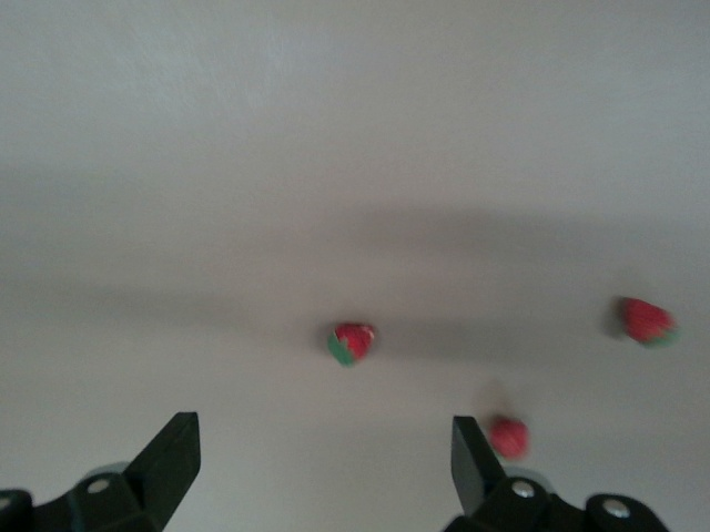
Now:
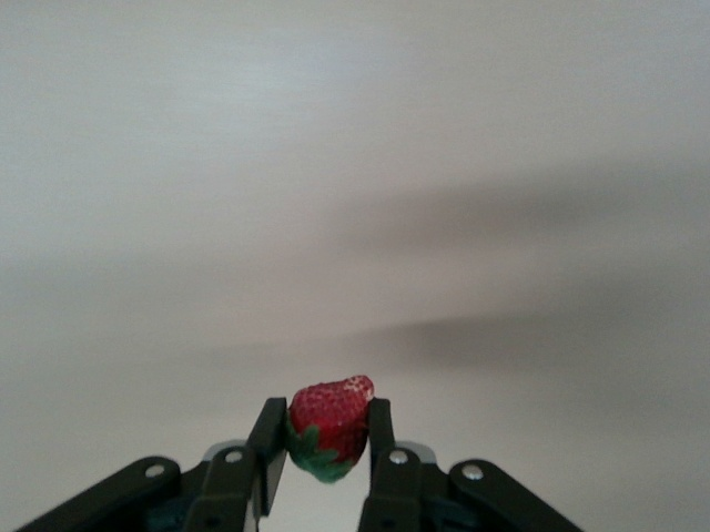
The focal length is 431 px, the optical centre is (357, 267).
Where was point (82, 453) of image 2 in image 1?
out of view
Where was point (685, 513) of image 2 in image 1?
[342, 479]
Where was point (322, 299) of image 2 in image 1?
[106, 283]
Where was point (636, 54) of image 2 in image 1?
[340, 174]
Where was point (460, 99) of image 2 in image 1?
[224, 170]
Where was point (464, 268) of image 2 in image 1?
[212, 284]
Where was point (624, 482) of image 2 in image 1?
[306, 453]
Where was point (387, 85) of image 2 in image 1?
[175, 146]
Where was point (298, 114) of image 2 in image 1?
[107, 147]
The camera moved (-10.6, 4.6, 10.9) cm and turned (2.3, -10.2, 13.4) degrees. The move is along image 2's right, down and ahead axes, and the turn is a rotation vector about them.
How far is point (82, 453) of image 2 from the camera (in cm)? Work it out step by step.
In image 1: out of view, so can't triangulate
Estimated depth: about 30.7 cm
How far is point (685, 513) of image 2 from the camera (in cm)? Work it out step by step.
In image 1: (342, 479)
Lens distortion: small
Without the rotation = (342, 479) rotated by (-2.3, 10.2, -13.4) degrees = (473, 494)
Parallax in x = 473 - 685 = -212 px
Pixels from centre = 473 - 357 = 116 px
Depth = (focal length * move right - pixels from centre * move ahead) / parallax = (431 * (-10.6) - 116 * 10.9) / (-212) = (-4568.6 - 1264.4) / (-212) = -5833 / (-212) = 27.5 cm
